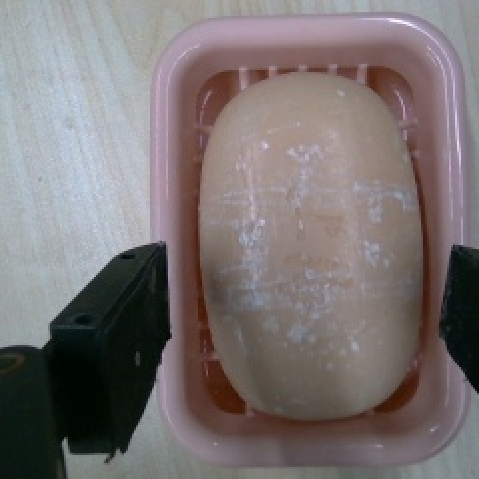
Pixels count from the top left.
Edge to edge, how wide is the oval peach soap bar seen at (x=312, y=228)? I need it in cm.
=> ~5.6 cm.
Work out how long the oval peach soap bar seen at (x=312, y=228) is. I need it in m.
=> ~0.089 m.
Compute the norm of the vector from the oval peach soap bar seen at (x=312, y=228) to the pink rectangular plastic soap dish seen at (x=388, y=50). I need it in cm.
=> ~5.5 cm.
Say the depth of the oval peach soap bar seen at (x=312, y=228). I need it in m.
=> ~0.104 m.
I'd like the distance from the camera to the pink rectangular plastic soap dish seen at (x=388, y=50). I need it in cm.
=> ~11.7 cm.
